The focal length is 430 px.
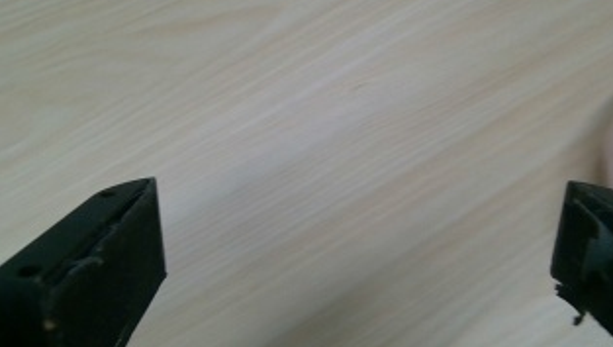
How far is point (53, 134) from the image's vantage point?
0.592 ft

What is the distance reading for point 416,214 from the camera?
17.0cm

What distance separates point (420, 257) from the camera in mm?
163

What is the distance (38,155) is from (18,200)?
2.0 centimetres

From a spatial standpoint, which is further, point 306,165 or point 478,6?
point 478,6

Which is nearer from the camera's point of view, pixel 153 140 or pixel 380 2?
pixel 153 140

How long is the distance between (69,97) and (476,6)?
0.198 meters

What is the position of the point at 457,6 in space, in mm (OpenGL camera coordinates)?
(76, 84, -212)

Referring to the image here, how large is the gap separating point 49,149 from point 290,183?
0.100 metres

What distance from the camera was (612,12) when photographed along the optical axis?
0.698ft

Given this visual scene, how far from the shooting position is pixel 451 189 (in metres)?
0.174

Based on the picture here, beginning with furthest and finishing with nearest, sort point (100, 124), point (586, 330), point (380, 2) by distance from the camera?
point (380, 2) > point (100, 124) > point (586, 330)

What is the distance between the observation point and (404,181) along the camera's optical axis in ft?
0.575

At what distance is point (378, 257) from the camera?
0.163 metres

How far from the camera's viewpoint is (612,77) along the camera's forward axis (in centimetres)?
19.7

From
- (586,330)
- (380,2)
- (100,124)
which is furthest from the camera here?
(380,2)

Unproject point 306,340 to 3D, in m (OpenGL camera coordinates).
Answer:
(0.000, -0.059, -0.151)

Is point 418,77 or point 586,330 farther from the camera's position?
point 418,77

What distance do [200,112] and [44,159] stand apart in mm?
66

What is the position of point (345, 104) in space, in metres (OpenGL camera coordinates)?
(0.018, 0.030, -0.189)

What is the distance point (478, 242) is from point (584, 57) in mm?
113

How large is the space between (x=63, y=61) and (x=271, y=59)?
9.4cm

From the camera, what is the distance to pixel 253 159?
7.01 inches
